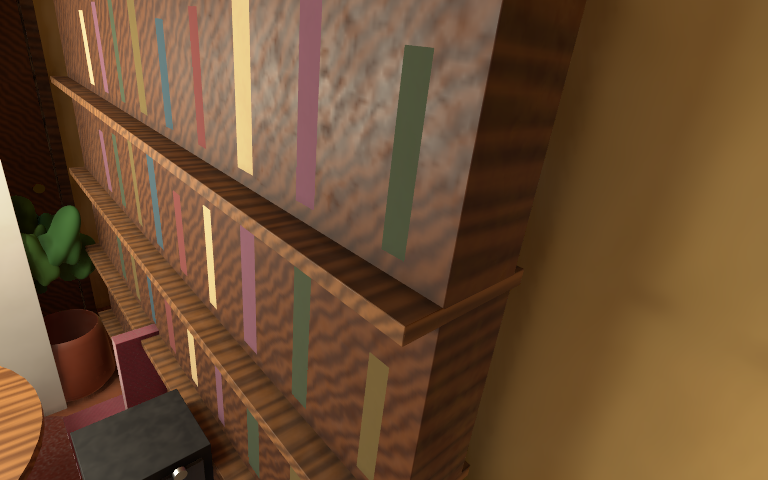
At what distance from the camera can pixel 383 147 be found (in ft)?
1.83

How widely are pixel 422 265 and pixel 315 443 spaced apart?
52.6cm

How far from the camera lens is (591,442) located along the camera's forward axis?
81.5cm

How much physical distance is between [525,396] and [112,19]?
159.5 centimetres

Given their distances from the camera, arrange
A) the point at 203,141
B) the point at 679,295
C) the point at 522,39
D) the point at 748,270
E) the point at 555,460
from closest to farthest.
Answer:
1. the point at 522,39
2. the point at 748,270
3. the point at 679,295
4. the point at 555,460
5. the point at 203,141

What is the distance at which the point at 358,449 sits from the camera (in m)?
0.77

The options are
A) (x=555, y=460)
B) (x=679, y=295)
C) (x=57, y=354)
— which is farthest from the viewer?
(x=57, y=354)

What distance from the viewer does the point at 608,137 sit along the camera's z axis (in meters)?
0.68

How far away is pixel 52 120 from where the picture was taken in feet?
8.56

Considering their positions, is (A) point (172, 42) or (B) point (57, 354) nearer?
(A) point (172, 42)

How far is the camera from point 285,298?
2.822ft

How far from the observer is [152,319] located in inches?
71.86

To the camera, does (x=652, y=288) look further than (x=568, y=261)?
No

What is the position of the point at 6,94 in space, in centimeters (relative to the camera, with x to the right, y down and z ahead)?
(-216.8, -83.6, 244.2)

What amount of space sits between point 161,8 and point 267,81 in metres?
0.52

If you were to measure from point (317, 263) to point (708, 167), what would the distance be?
56.6 cm

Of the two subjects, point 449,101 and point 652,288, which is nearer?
point 449,101

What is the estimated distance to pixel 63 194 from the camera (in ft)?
9.15

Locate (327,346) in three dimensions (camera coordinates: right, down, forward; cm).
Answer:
(-10.3, 19.5, 77.7)

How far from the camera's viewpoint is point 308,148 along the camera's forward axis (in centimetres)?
68.7

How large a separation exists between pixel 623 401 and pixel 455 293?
0.45 meters

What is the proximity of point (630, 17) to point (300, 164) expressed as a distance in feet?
1.80

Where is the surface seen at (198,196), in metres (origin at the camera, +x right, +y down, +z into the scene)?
(-0.481, -0.113, 1.102)
